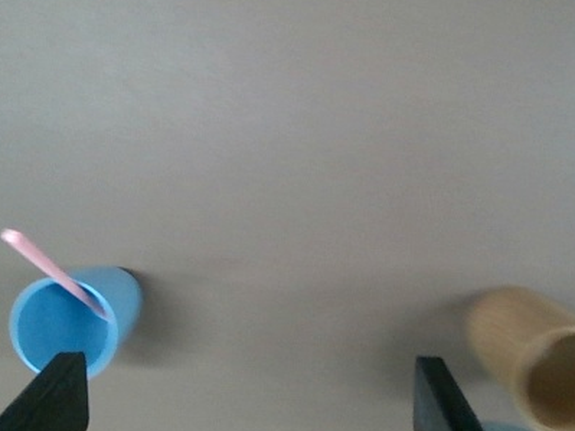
> How distant is the orange-brown cup at (572, 378) from the gripper fingertips? Roughly is fine.
38 centimetres
> Is the pinkish chopstick at (25, 248) less than 40 centimetres away from the gripper tips or not?
Yes
